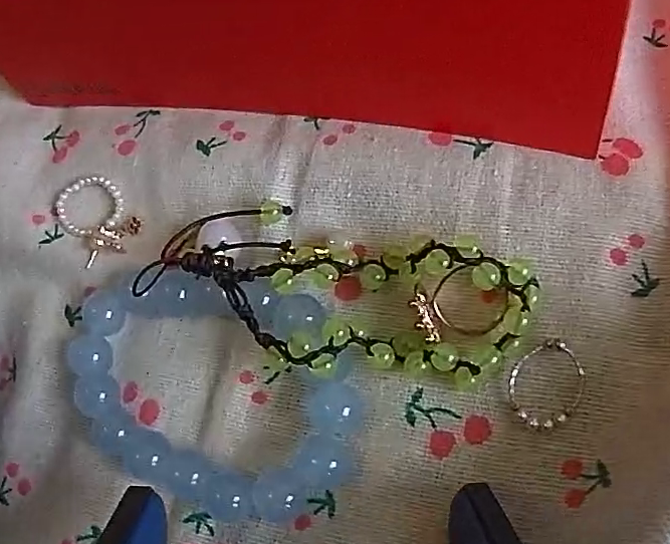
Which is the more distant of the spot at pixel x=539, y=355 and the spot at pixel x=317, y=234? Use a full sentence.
Of the spot at pixel x=539, y=355 and the spot at pixel x=317, y=234, the one farther from the camera is the spot at pixel x=317, y=234.
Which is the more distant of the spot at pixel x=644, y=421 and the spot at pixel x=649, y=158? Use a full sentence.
Of the spot at pixel x=644, y=421 and the spot at pixel x=649, y=158, the one farther from the camera is the spot at pixel x=649, y=158.
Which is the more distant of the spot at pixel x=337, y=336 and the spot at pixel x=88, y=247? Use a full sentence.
Of the spot at pixel x=337, y=336 and the spot at pixel x=88, y=247, the one farther from the camera is the spot at pixel x=88, y=247.
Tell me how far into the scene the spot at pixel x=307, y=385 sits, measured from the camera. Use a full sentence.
Looking through the camera, the spot at pixel x=307, y=385 is about 13 cm away.
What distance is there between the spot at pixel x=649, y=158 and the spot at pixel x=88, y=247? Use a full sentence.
Measured in 3D, the distance from the spot at pixel x=649, y=158 to the spot at pixel x=88, y=247 is 14 cm.
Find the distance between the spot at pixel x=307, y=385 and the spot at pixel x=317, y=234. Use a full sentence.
The spot at pixel x=317, y=234 lies at a distance from the spot at pixel x=307, y=385 of about 4 cm.
